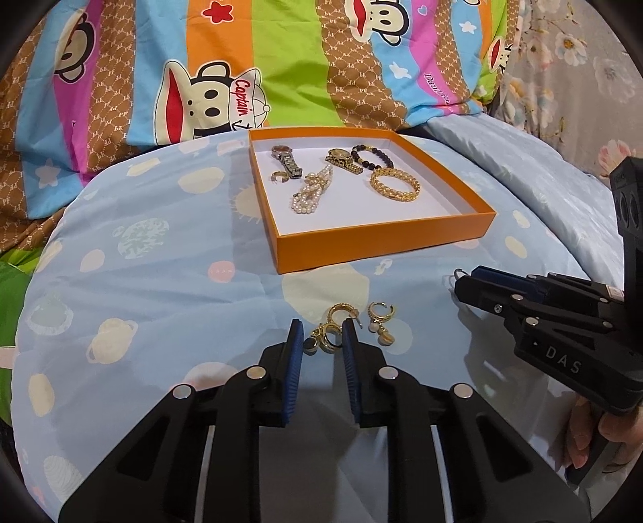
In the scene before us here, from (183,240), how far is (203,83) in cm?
33.0

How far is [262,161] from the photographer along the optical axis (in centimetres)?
26.1

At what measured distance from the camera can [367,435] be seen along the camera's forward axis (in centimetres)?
9.7

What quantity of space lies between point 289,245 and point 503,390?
166 mm

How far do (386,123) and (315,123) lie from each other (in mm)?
146

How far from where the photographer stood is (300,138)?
28.8cm

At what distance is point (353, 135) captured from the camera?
30.7 cm

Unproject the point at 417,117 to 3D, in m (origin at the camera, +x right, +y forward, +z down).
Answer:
(0.203, 0.434, -0.303)

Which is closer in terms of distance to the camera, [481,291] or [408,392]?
[408,392]

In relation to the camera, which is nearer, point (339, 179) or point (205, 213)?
point (205, 213)

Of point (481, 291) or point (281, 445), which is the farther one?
point (481, 291)

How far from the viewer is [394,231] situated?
0.528 ft

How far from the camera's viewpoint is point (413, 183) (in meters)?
0.260

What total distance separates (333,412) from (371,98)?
1.656 ft

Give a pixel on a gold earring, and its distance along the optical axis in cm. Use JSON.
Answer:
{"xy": [323, 340], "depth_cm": 13.1}

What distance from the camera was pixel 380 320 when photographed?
0.142 metres

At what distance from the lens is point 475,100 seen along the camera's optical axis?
2.146 feet

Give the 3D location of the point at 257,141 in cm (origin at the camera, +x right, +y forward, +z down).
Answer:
(-7.8, 27.1, -14.6)
